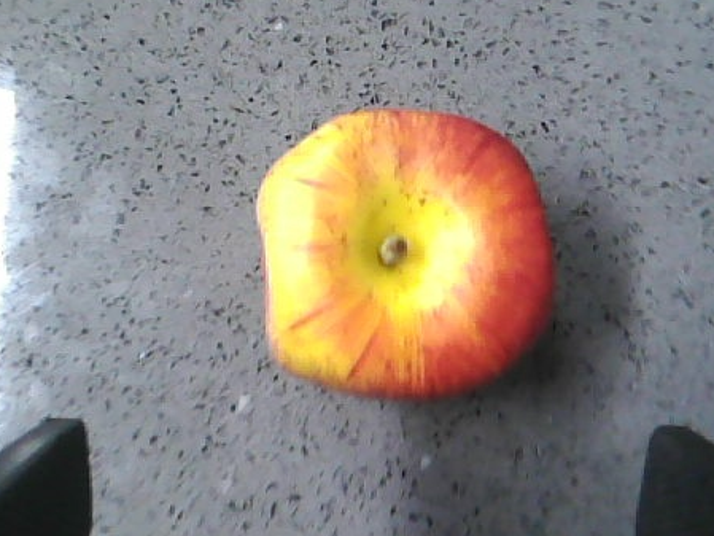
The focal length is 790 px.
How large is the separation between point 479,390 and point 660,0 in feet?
0.418

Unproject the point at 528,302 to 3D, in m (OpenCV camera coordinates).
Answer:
(0.036, 0.007, 0.164)

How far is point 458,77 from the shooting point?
0.233m

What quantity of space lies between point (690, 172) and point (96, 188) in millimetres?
173

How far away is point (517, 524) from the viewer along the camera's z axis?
217mm

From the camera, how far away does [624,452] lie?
0.718ft

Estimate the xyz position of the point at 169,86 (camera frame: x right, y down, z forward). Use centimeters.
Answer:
(-5.5, -5.3, 23.4)

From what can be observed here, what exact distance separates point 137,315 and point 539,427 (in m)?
0.119

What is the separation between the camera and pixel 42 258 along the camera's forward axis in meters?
0.229

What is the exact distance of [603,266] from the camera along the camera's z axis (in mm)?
225

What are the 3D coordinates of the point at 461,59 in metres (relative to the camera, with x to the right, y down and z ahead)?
(0.031, -0.062, 0.233)

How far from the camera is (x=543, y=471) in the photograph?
0.717 feet

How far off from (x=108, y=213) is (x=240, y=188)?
3.9cm

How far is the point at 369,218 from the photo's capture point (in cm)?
16.4

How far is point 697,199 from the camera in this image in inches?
8.91

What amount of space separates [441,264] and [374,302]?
0.64 inches

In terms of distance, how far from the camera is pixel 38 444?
101 mm

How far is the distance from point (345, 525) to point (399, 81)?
0.129m
